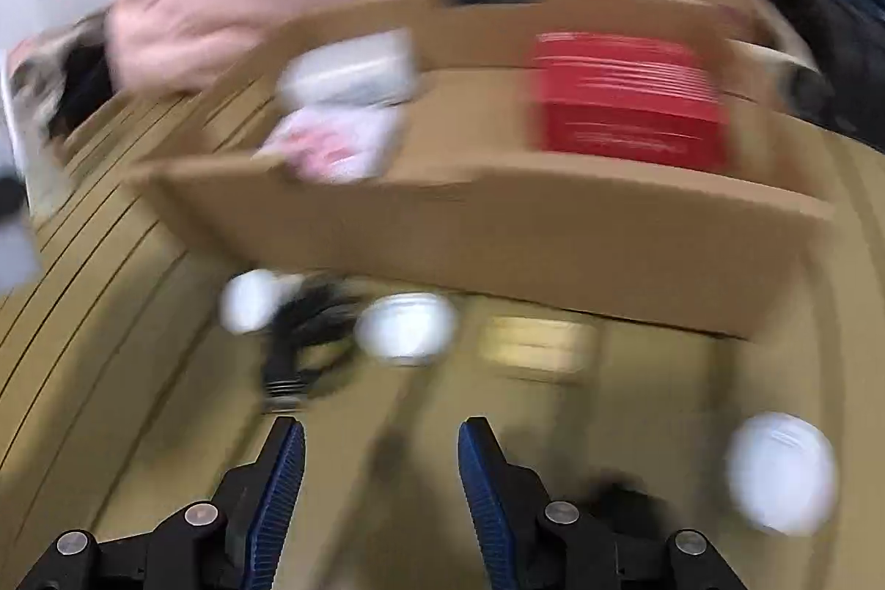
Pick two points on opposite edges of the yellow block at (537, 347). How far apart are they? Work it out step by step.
Actual size ≈ 2.2 cm
Opposite edges: (535, 379), (540, 318)
Size in pixels = √((540 − 535)² + (379 − 318)²) = 61 px
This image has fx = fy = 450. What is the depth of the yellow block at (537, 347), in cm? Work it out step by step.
Depth = focal length × actual size / size in pixels = 450 × 2.2 / 61 = 16.2 cm
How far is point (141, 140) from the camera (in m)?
0.415
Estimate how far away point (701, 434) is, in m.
0.125
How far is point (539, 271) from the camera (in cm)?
15.4
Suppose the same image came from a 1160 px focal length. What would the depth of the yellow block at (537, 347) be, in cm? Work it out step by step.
Depth = focal length × actual size / size in pixels = 1160 × 2.2 / 61 = 41.8 cm
